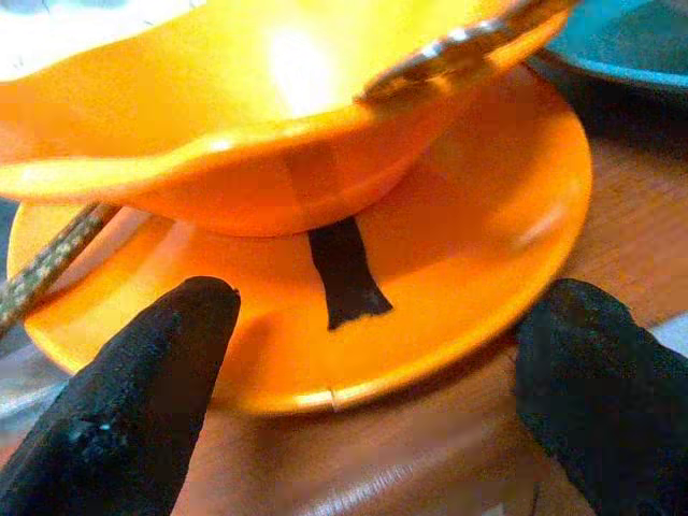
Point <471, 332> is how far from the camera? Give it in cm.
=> Along the camera's viewing axis, point <471, 332> is 9.4 centimeters out.
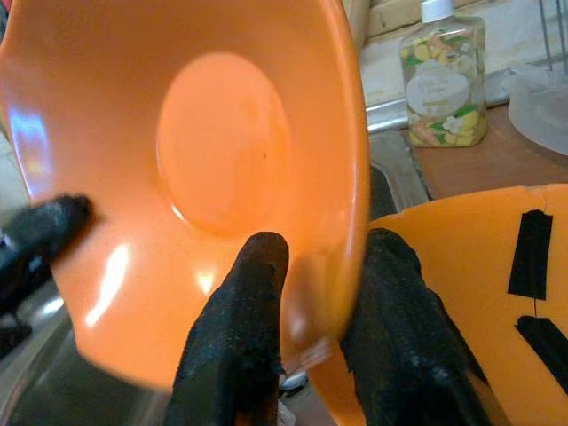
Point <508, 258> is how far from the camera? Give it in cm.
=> Along the camera's viewing axis, point <508, 258> is 22.4 centimeters out.
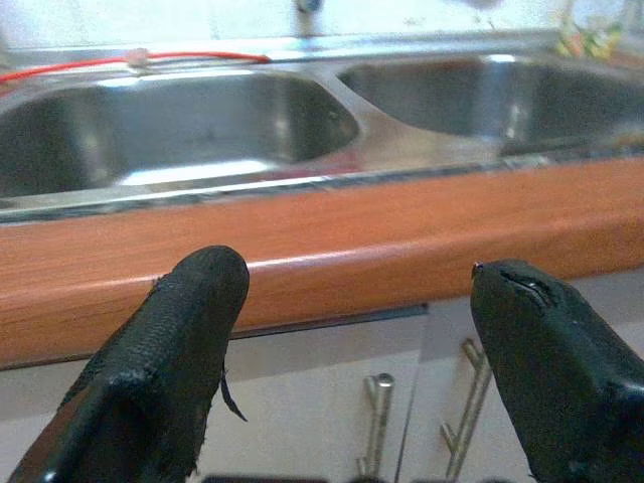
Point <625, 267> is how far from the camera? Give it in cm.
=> Along the camera's viewing axis, point <625, 267> is 21.2 centimeters out.
